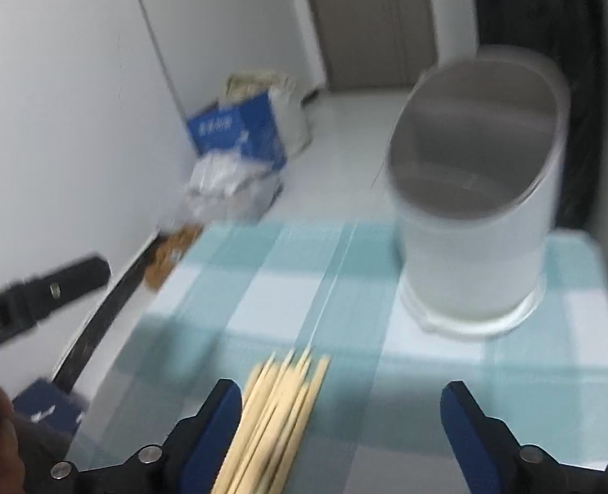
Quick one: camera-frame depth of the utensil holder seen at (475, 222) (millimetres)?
roughly 151 mm

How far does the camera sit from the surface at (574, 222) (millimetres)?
roughly 328 mm

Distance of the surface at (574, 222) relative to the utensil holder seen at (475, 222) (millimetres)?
roughly 313 mm

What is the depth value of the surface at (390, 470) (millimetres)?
roughly 158 mm

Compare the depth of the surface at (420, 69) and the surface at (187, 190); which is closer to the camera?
the surface at (187, 190)

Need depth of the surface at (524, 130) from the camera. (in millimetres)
roughly 154 mm

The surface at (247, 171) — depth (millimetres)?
roughly 1232 mm

